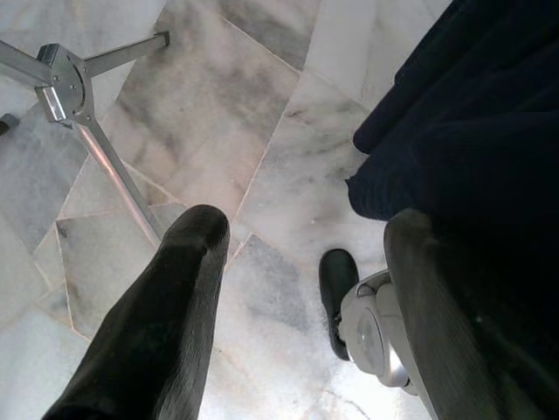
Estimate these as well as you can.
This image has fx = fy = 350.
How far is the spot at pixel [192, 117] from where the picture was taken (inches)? 25.8 inches
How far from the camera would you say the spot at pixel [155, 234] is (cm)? 52.5 centimeters
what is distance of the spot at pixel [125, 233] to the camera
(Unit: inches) 25.3 inches
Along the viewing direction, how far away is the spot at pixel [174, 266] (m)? 0.068 meters
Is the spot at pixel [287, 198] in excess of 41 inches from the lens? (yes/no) no
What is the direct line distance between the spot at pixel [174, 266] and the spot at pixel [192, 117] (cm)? 63.3 centimeters
